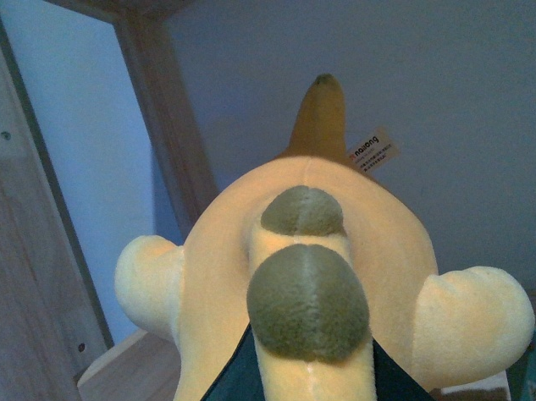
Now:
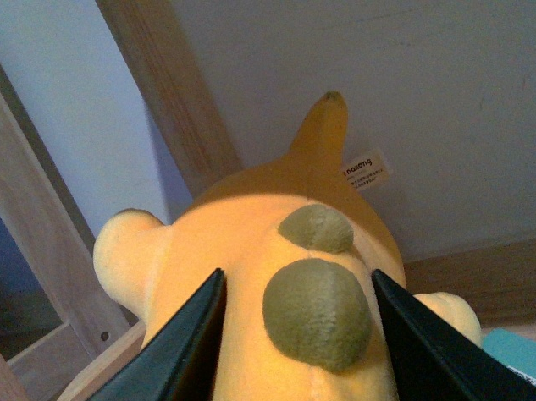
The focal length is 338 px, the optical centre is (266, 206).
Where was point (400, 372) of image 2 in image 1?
on the gripper
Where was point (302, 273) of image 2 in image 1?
moved
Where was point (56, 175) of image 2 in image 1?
[64, 203]
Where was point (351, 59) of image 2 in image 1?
hidden
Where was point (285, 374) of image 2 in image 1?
moved
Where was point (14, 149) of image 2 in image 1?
[33, 177]
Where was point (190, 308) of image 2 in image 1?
on the gripper
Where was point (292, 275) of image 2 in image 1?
moved
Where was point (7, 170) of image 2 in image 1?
[24, 194]
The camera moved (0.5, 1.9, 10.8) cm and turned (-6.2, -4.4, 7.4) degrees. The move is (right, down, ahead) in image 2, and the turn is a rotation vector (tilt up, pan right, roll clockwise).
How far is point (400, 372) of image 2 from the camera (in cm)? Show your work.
Match in image 1: it moves with the camera, so can't triangulate
Depth by eye ≈ 8.2 cm
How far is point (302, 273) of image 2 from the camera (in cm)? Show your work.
Match in image 1: it moved, so can't triangulate
Depth by eye ≈ 7.1 cm
